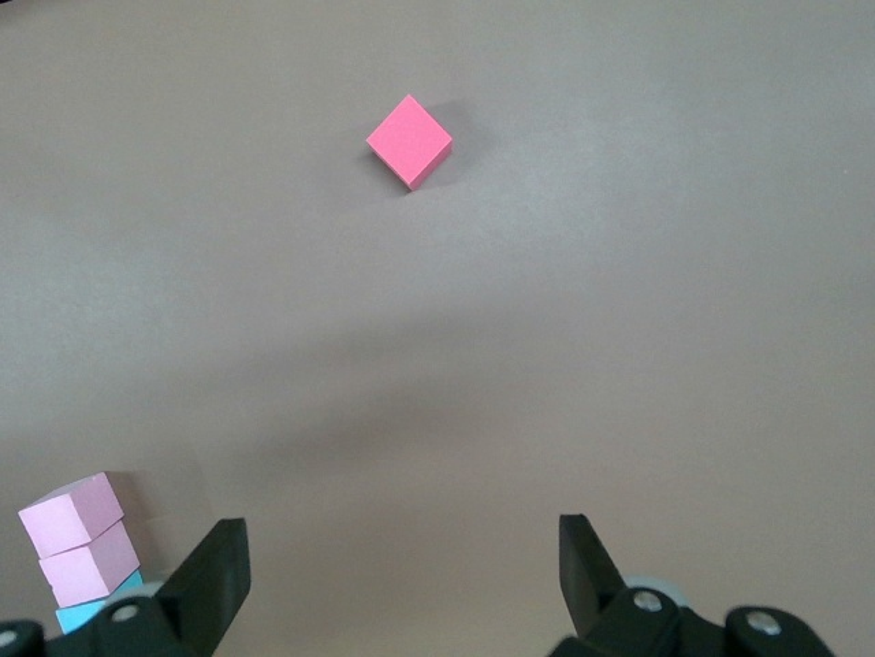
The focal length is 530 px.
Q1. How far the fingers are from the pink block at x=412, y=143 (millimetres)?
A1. The pink block at x=412, y=143 lies roughly 410 mm from the fingertips.

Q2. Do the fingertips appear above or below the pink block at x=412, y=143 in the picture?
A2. In the picture, the fingertips are below the pink block at x=412, y=143.

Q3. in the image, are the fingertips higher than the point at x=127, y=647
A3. Yes.

